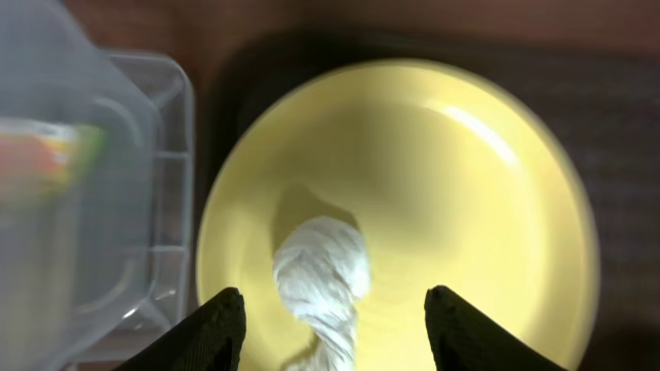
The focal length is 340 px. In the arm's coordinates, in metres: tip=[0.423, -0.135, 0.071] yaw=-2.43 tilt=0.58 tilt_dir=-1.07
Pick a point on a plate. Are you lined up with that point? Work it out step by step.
Plate: pixel (399, 148)
Where the gripper would land: (312, 271)
Gap right in the picture ≈ 0.045 m
Gap up in the picture ≈ 0.061 m
Picture right, in the arm's axes = (cos(yaw), sin(yaw)) = (cos(-2.43), sin(-2.43)) = (-0.757, -0.653)
Picture up, in the arm's axes = (-sin(yaw), cos(yaw)) = (0.653, -0.757)
Move = gap right · picture right + gap up · picture up = 0.045 · (-0.757, -0.653) + 0.061 · (0.653, -0.757) = (0.006, -0.076) m
Target = tip + move = (0.423, -0.135) + (0.006, -0.076) = (0.429, -0.211) m
Length of the move = √(0.006² + (-0.076)²) = 0.076 m
Lined up (within 0.02 m)? 0.076 ≥ 0.02, so no
